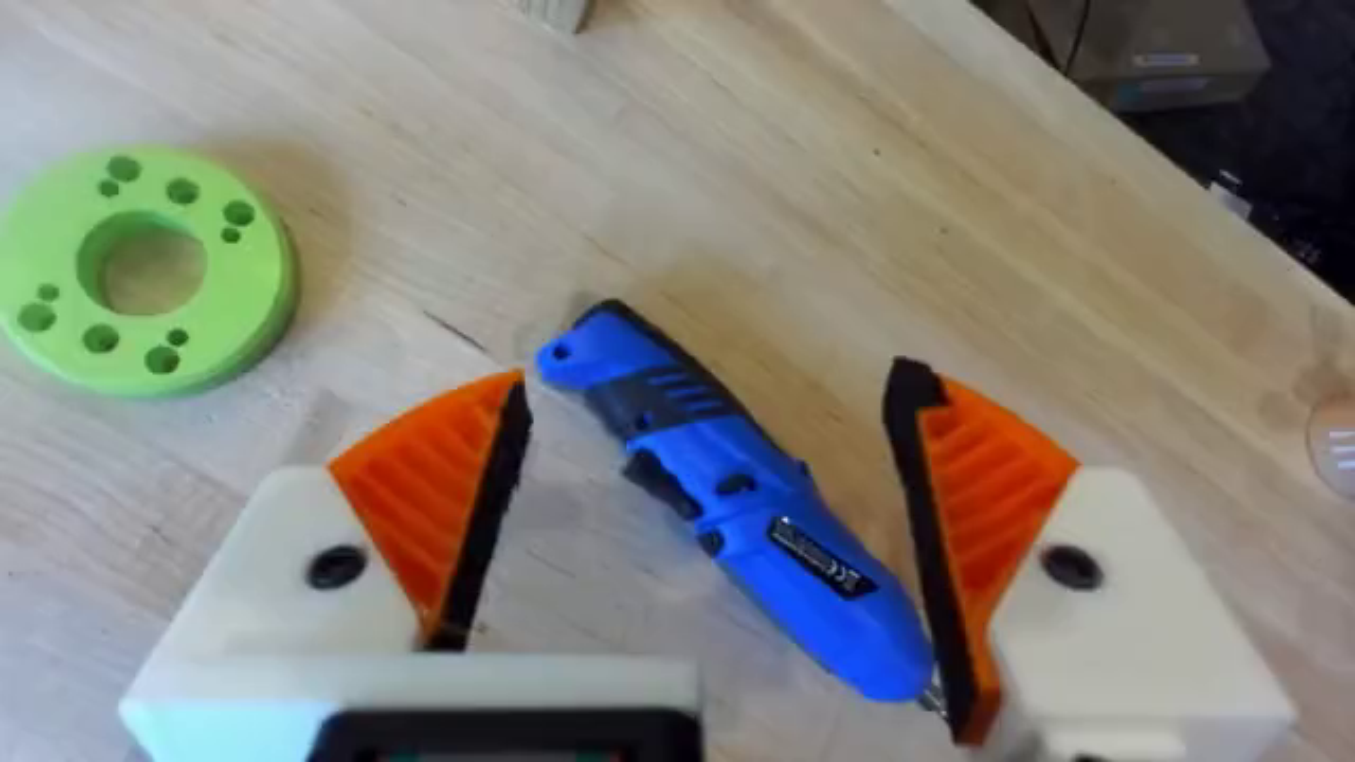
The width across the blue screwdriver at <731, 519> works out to 5.2 cm.
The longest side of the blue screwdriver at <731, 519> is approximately 19.8 cm.
